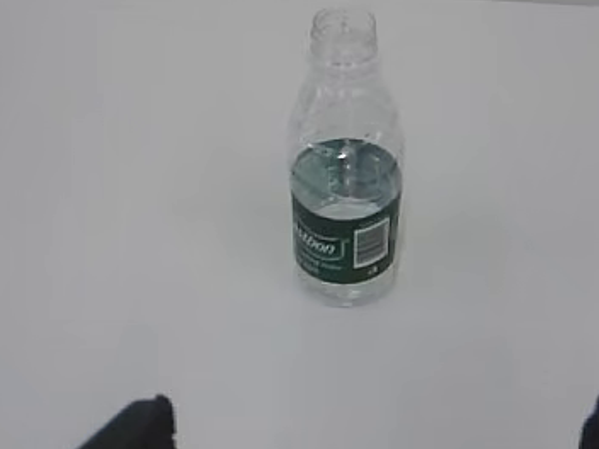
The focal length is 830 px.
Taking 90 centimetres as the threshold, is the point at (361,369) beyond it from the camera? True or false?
false

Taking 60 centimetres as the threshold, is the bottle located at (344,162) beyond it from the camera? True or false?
false

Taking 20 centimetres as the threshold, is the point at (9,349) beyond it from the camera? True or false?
true

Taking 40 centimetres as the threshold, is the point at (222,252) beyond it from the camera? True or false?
true

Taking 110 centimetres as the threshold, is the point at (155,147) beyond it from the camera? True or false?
false

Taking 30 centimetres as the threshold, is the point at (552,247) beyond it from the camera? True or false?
true

